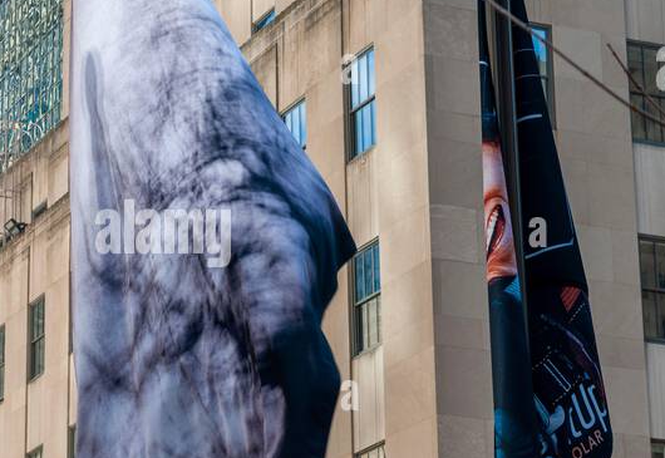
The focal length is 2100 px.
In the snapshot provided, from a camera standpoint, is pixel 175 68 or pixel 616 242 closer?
pixel 175 68

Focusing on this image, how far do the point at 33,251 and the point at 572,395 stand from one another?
126 feet

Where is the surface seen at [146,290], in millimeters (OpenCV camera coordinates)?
(-1153, 380, 12975)

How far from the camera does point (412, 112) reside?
128 ft

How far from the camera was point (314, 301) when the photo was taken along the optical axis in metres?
13.4

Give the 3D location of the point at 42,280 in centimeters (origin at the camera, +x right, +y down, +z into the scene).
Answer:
(-755, 133, 5424)

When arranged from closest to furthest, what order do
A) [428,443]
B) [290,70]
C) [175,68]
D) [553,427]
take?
[175,68] < [553,427] < [428,443] < [290,70]

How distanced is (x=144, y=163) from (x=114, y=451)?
189 centimetres

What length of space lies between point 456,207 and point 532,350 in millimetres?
20436

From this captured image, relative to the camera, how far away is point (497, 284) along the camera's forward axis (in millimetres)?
17409

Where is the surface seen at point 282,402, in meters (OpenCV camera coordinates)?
(-0.31, 1.07, 12.98)

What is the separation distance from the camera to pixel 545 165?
757 inches

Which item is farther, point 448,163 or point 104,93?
point 448,163

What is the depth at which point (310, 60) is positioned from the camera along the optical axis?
43.3 meters

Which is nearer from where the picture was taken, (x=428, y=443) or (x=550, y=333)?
(x=550, y=333)

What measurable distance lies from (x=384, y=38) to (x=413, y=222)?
4095 mm

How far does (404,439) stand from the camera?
3747 centimetres

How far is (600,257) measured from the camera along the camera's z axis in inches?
1555

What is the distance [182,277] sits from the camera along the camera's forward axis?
12.9m

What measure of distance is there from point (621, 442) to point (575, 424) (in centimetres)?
2081

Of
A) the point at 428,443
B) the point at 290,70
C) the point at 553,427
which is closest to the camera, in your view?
the point at 553,427

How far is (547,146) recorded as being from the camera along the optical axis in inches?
761

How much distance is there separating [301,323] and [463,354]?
24.4 m
